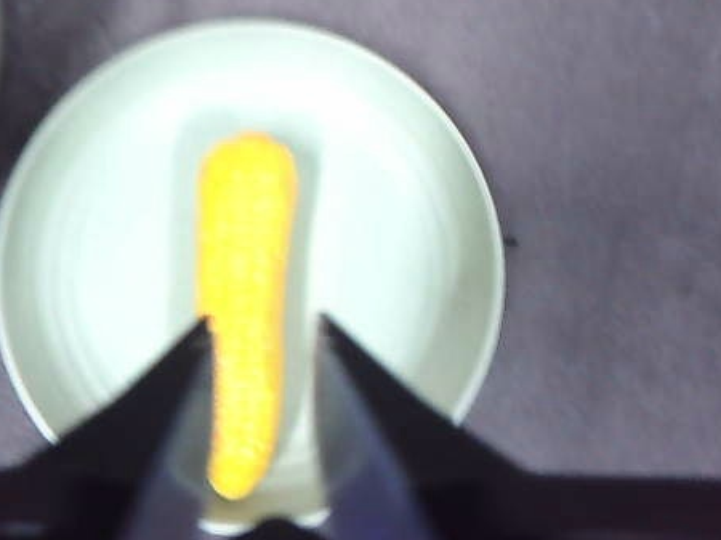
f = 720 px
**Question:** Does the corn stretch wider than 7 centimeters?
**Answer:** No.

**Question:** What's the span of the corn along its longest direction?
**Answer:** From one end to the other, the corn is roughly 13.6 centimeters.

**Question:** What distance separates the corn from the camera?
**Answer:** Looking through the camera, the corn is about 28.0 centimeters away.

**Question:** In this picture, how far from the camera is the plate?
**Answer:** Measured from the camera, the plate is 30.7 centimeters away.

